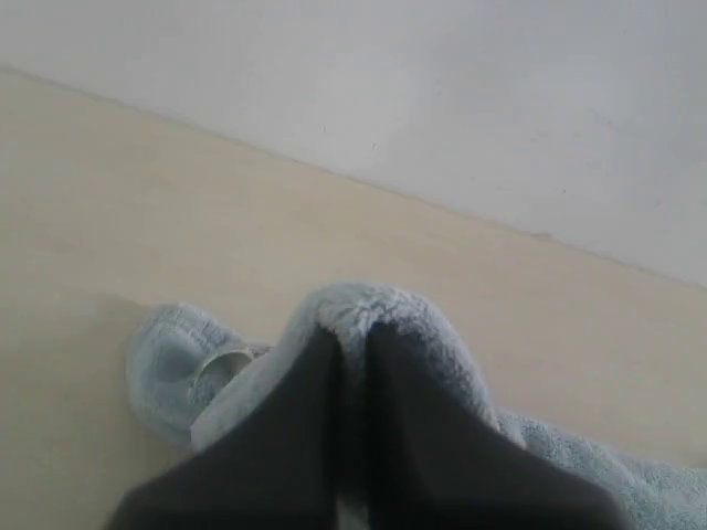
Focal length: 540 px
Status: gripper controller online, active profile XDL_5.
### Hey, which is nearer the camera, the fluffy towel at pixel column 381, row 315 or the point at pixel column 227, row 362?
fluffy towel

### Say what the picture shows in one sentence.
The picture shows a close view of dark gripper fingers at a soft, pale bluish cloth on a light beige surface.

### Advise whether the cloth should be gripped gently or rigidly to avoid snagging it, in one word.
Gently

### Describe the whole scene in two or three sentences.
A pale blue-grey cloth with a fuzzy texture lies bunched up on a light beige surface, with its middle raised beside dark, blurry gripper fingers. Behind the surface is a plain whitish area with a few small marks.

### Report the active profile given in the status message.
The active profile is XDL_5.

